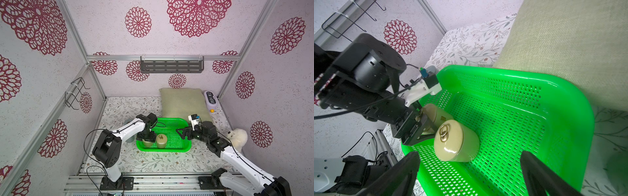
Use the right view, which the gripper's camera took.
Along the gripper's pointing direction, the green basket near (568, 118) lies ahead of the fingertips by 70 millimetres.
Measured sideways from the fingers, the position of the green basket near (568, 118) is 146 millimetres to the right.
